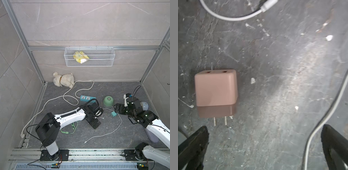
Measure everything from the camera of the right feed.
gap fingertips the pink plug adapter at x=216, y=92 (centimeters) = 6.3
